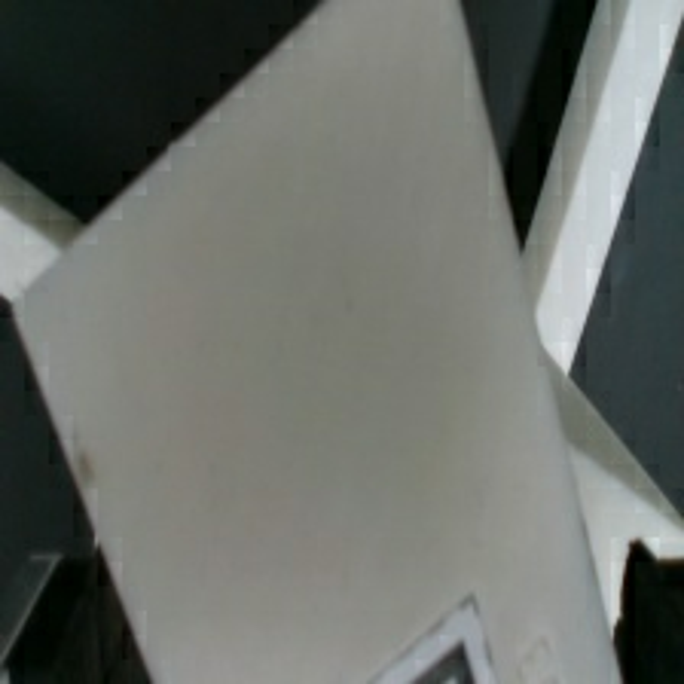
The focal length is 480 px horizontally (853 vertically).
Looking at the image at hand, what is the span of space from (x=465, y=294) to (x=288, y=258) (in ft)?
0.083

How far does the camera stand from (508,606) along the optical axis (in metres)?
0.072

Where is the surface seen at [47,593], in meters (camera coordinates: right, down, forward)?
(-0.042, 0.020, 0.068)

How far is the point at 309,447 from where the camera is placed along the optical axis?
2.76 inches

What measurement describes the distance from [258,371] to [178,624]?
0.97 inches

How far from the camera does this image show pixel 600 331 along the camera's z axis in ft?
0.768

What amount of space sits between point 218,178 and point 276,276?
0.035ft

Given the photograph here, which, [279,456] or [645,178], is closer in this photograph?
[279,456]

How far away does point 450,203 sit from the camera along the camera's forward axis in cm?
6.7

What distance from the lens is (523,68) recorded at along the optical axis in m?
0.218

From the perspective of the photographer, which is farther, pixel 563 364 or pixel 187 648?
pixel 563 364

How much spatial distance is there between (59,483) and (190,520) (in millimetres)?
216

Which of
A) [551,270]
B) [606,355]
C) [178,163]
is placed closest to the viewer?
[178,163]

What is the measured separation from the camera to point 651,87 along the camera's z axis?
19.1 cm

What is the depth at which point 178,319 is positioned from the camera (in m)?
0.067

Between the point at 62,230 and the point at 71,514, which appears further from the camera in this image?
the point at 71,514

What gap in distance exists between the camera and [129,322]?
0.066m

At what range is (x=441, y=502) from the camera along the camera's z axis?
7.1cm

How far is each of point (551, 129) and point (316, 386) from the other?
0.623 feet

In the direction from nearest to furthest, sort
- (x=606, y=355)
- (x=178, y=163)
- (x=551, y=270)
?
(x=178, y=163)
(x=551, y=270)
(x=606, y=355)

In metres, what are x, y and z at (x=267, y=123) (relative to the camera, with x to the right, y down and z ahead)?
(-0.011, -0.016, 0.065)

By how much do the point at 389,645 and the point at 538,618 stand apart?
0.023 metres

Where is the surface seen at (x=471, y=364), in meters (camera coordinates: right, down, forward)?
(0.018, 0.002, 0.069)
